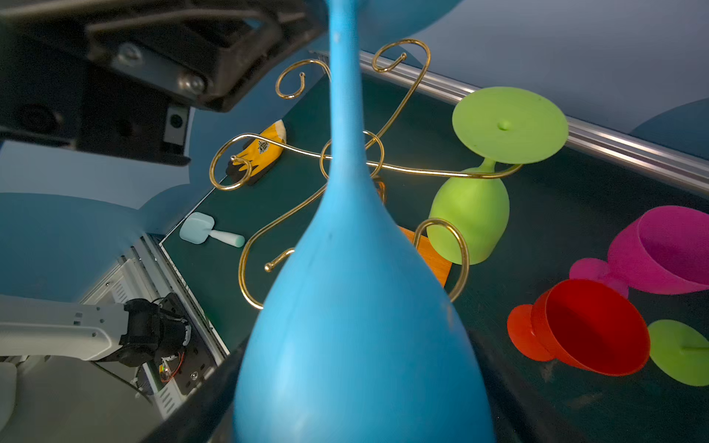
dist the surface at column 531, row 113 to the surface at column 430, row 363 = 19.4 cm
depth reading for the surface at column 302, row 106 = 77.4 cm
closer to camera (the surface at column 430, row 363 vs the surface at column 541, row 197) = the surface at column 430, row 363
distance from camera to the surface at column 642, row 19 = 33.2 cm
lens-to-surface at column 570, row 28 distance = 38.8 cm
depth to the surface at column 237, row 266 = 57.1 cm
